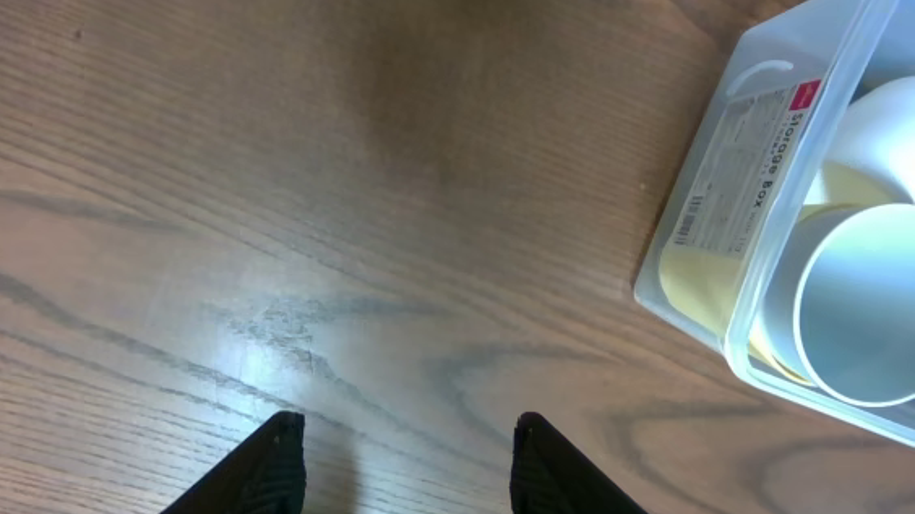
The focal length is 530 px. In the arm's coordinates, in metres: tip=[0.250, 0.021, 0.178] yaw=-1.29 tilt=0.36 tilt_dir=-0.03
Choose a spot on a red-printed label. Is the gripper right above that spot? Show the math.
Red-printed label: at (808, 89)
Spot straight below the gripper: (356, 278)
Gap right in the image ≈ 0.167 m
Gap up in the image ≈ 0.086 m
Image right, in the arm's axes = (cos(yaw), sin(yaw)) = (cos(-1.29), sin(-1.29)) = (0.277, -0.961)
Image up, in the arm's axes = (-sin(yaw), cos(yaw)) = (0.961, 0.277)
Move = gap right · image right + gap up · image up = 0.167 · (0.277, -0.961) + 0.086 · (0.961, 0.277) = (0.129, -0.137) m
Goal = tip + move = (0.250, 0.021) + (0.129, -0.137) = (0.379, -0.116) m
Distance to move = √(0.129² + (-0.137)²) = 0.188 m
Lined up (within 0.02 m)? 0.188 ≥ 0.02, so no
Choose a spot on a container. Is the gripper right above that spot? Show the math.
Container: at (834, 49)
Spot straight below the gripper: (356, 278)
Gap right in the image ≈ 0.172 m
Gap up in the image ≈ 0.100 m
Image right, in the arm's axes = (cos(yaw), sin(yaw)) = (cos(-1.29), sin(-1.29)) = (0.277, -0.961)
Image up, in the arm's axes = (-sin(yaw), cos(yaw)) = (0.961, 0.277)
Move = gap right · image right + gap up · image up = 0.172 · (0.277, -0.961) + 0.100 · (0.961, 0.277) = (0.144, -0.138) m
Goal = tip + move = (0.250, 0.021) + (0.144, -0.138) = (0.394, -0.117) m
Distance to move = √(0.144² + (-0.138)²) = 0.199 m
Lined up (within 0.02 m)? 0.199 ≥ 0.02, so no
